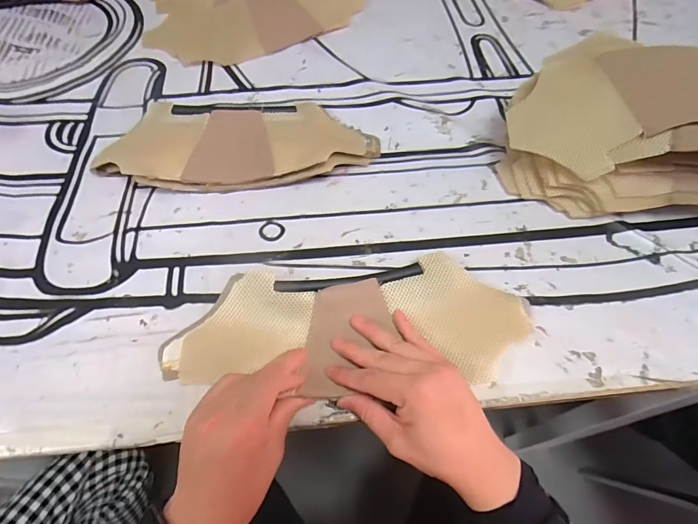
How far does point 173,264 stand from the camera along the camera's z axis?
457 mm

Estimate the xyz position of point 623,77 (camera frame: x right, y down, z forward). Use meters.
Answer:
(0.297, -0.200, 0.435)

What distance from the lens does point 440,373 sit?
332mm

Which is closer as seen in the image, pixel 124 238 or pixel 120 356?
pixel 120 356

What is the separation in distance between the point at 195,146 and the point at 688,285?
0.599 m

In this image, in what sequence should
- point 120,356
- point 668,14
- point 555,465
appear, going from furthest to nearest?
point 555,465
point 668,14
point 120,356

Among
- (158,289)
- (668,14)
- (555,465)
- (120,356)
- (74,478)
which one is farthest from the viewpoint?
(555,465)

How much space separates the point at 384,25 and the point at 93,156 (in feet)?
1.644

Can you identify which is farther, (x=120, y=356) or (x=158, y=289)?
(x=158, y=289)

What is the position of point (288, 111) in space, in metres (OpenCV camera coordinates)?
(-0.083, -0.208, 0.552)

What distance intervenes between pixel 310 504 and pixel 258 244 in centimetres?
65.7

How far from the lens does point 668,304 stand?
43.1 centimetres

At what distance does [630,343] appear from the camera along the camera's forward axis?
41.4 centimetres

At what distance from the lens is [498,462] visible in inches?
12.81

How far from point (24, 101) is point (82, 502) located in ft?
2.013

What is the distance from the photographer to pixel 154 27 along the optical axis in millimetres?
689

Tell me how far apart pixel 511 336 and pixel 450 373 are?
107 mm

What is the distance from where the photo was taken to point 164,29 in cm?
67.7

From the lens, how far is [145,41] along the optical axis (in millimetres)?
669

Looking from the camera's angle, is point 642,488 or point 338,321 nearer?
point 338,321

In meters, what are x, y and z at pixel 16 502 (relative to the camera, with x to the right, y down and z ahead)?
(-0.473, 0.343, 0.572)

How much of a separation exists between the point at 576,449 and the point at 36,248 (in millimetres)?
1153

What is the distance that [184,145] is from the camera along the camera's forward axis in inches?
19.89
